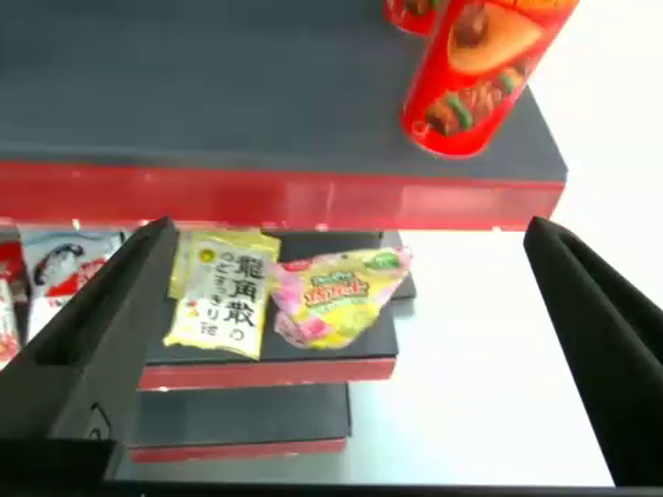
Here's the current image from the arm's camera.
Query: Can you tell how far the red can at x=467, y=69 is from the camera (inches)?
Result: Depth: 10 inches.
Query: Can you tell how far the spot at x=597, y=169 is from the camera (inches)?
Result: Depth: 71 inches.
Query: Can you tell how far the spot at x=228, y=86 is from the camera (inches)?
Result: Depth: 12 inches.
